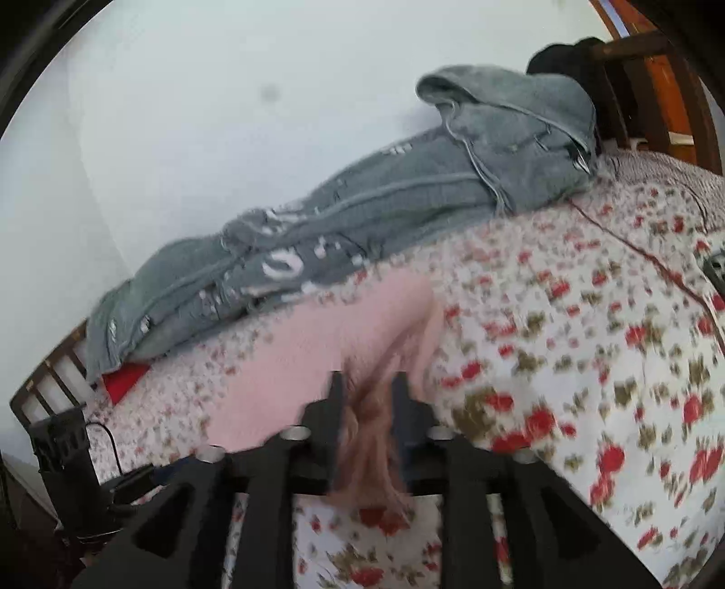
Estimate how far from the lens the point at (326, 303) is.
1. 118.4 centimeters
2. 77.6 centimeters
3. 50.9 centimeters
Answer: 3
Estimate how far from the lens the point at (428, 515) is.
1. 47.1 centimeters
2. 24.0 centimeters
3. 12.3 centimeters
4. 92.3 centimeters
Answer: 3
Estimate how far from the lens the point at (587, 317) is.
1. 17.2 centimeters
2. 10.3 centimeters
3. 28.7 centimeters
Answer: 1
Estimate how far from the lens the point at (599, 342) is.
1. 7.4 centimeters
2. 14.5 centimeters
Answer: 2
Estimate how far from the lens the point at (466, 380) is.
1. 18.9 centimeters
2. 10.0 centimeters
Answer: 1
